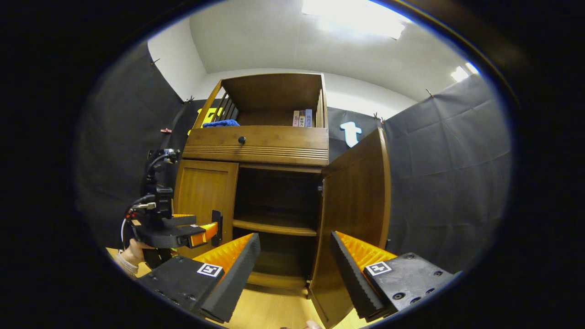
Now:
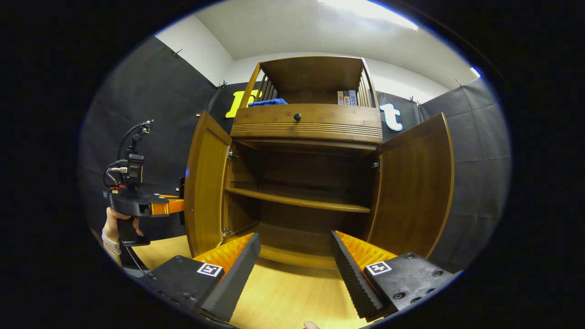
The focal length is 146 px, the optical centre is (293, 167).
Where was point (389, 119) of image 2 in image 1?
[349, 138]
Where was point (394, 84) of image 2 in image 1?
[358, 101]
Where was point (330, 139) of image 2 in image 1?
[273, 163]
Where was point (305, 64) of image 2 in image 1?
[265, 83]
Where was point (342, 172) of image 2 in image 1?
[296, 193]
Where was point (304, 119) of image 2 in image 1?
[249, 143]
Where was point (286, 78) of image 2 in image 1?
[247, 97]
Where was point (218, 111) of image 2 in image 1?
[181, 128]
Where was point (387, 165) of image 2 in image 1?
[329, 188]
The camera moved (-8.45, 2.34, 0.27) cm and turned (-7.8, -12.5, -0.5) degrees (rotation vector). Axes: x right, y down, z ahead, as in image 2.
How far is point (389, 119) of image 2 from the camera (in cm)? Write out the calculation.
Match in image 1: (349, 138)
Lens distortion: too large to triangulate
Depth ~ 91.8 cm
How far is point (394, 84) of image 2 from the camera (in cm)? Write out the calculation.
Match in image 1: (358, 101)
Lens distortion: too large to triangulate
Depth ~ 116.3 cm
